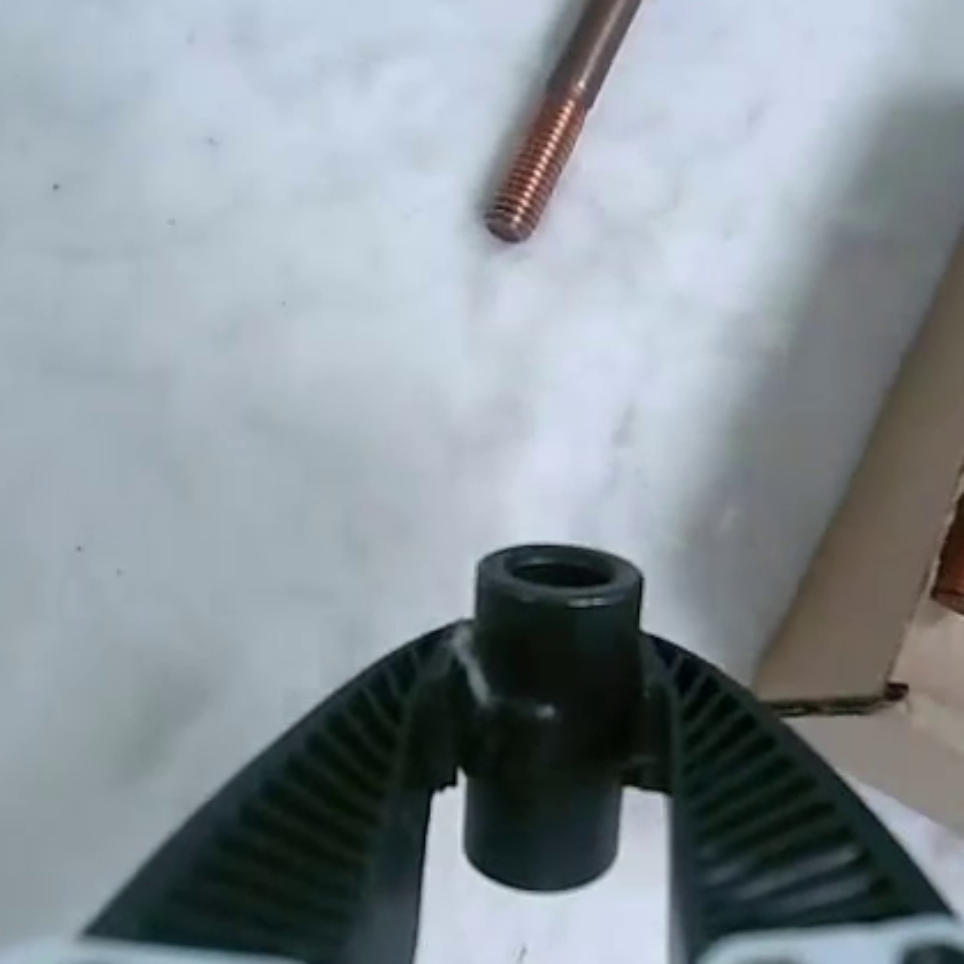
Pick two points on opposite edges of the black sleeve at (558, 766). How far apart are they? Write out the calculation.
Actual span ≈ 4.1 cm
Endpoints: (550, 546), (563, 888)
Apparent span = √((563 − 550)² + (888 − 546)²) = 342 px
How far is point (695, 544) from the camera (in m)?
0.18
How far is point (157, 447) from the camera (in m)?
0.17
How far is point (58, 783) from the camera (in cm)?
15.5
